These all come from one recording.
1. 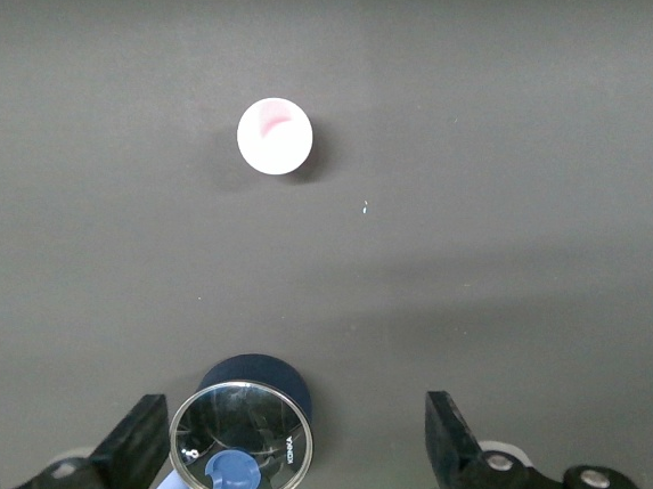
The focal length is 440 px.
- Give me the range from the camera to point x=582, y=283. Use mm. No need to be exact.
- Around 565mm.
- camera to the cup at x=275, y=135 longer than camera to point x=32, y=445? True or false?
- False
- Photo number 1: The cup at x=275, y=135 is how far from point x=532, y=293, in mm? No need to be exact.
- Roughly 381mm.
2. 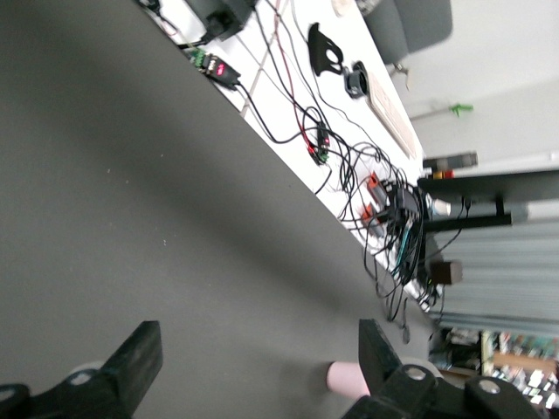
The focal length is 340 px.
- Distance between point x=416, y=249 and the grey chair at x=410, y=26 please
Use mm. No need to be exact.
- Roughly 1386mm.
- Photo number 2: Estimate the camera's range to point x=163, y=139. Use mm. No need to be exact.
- The depth is 434mm.
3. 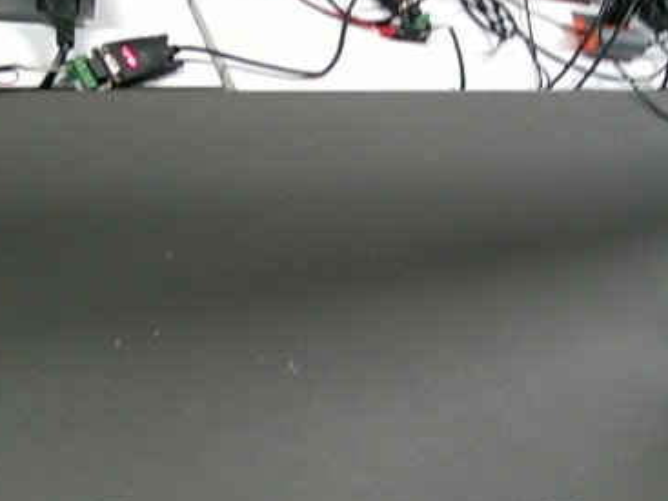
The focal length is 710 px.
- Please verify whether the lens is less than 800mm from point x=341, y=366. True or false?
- True
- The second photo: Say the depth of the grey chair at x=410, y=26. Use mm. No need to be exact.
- It's roughly 1817mm from the lens.
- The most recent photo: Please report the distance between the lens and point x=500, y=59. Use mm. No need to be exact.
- 770mm from the camera.
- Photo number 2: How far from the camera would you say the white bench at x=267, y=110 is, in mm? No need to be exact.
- The white bench at x=267, y=110 sits about 624mm away.
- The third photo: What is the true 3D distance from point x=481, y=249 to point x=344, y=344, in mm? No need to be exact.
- approx 164mm
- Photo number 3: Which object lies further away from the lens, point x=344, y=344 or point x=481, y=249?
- Farther: point x=481, y=249
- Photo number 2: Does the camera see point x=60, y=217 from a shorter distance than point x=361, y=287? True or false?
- True
